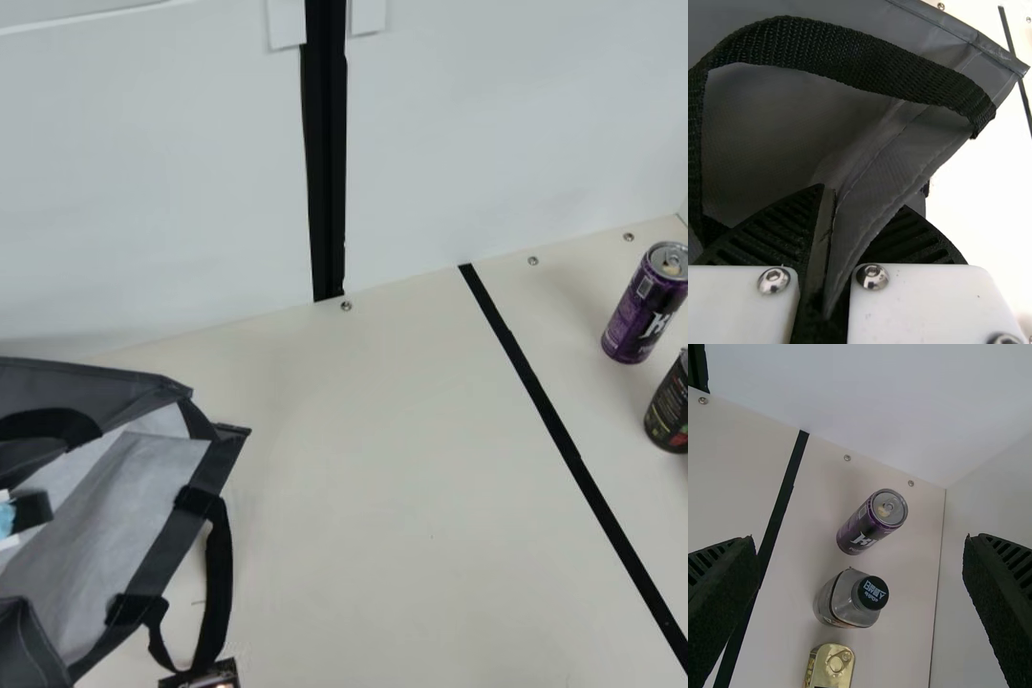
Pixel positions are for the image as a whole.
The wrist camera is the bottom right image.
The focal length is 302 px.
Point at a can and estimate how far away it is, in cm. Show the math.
Location: (867, 525)
Edge pixels: (857, 509), (884, 536)
Size in the image = √((884 - 857)² + (536 - 509)²) = 38 px
Real size ≈ 5.3 cm
Distance = focal length · real size / size in the image = 302 · 5.3 / 38 = 42.1 cm
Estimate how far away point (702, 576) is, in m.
0.09
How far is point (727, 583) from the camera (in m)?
0.09
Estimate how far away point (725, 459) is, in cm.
47.8
